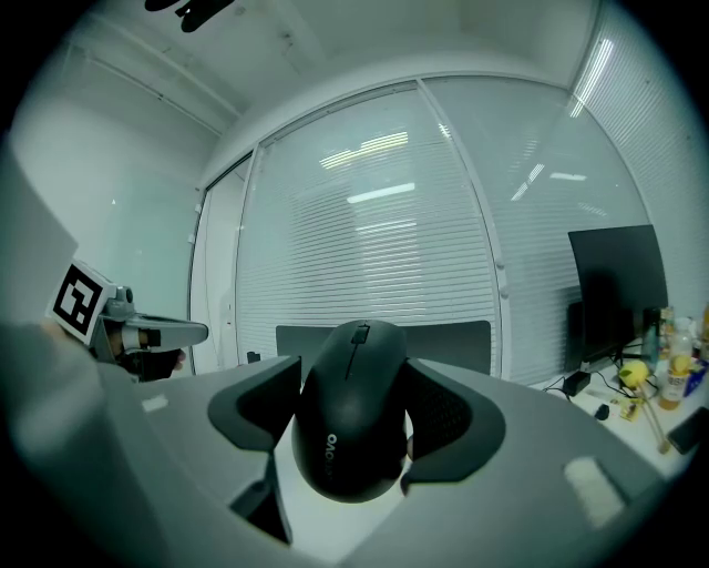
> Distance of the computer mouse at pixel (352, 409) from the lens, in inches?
3.0 in.
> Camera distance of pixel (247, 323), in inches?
31.2 in.
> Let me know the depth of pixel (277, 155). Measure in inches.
36.4 in.
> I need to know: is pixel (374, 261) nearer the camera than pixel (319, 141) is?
Yep.
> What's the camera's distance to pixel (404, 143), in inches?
23.9 in.
